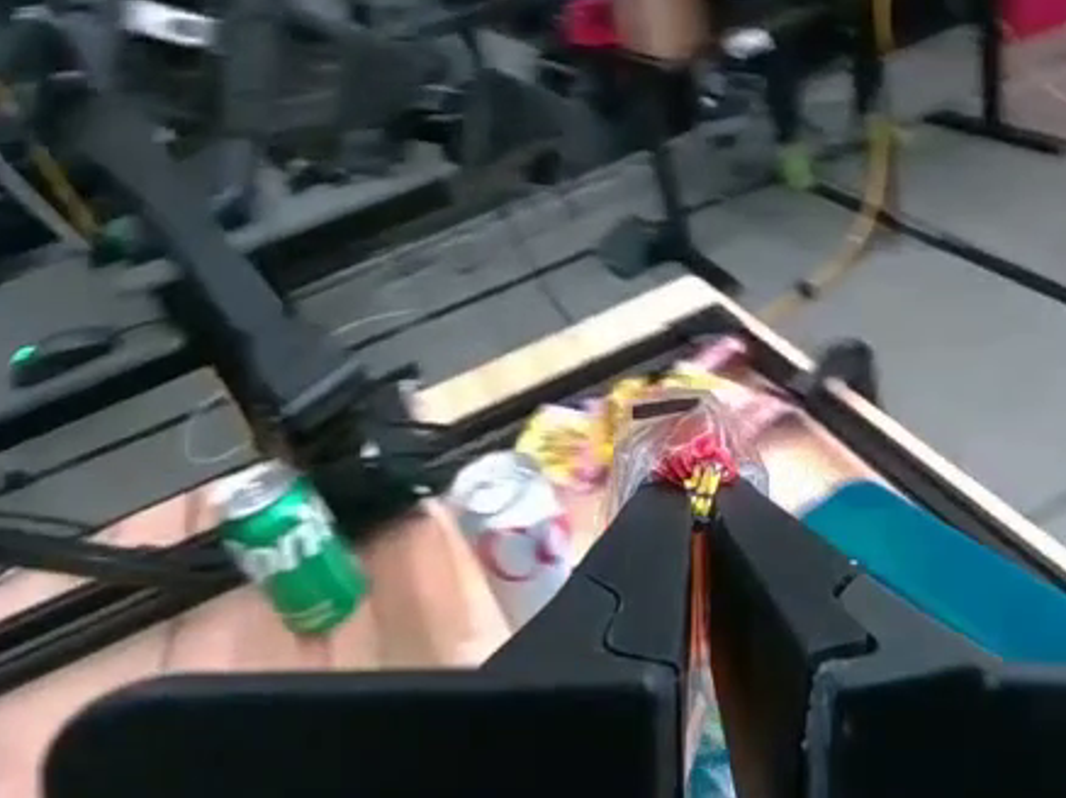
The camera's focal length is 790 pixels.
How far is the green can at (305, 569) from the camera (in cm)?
57.1
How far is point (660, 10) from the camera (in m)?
2.216
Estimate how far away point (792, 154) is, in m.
3.113
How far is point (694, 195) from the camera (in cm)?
336.2
